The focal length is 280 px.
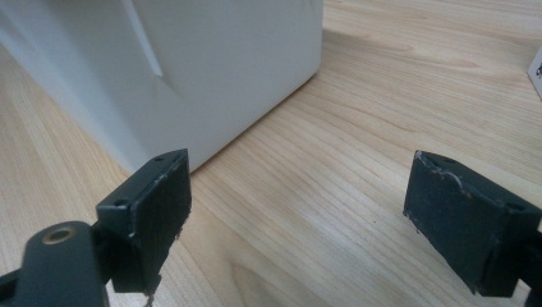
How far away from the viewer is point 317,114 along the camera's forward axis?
190 mm

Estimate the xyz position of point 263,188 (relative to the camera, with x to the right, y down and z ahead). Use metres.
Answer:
(-0.004, 0.019, 0.153)

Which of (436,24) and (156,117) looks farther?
(436,24)

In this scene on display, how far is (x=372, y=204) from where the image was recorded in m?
0.139

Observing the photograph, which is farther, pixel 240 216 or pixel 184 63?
pixel 240 216

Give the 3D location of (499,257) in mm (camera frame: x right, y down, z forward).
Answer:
(52, 24, 63)

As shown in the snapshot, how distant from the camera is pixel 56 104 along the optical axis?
23.7cm

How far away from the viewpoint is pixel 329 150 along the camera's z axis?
167mm

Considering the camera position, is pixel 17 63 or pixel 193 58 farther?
pixel 17 63

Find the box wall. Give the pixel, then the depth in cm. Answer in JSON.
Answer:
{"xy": [224, 63], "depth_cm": 13.9}

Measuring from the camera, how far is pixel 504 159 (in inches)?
5.83

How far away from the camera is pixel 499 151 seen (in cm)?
15.2

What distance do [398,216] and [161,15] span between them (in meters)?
0.135

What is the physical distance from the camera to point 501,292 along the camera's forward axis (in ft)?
0.217

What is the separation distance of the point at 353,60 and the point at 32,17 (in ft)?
0.686

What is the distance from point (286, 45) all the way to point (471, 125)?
0.401 ft

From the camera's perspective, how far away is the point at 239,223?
0.460 ft

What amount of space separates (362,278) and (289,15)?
14.2 centimetres
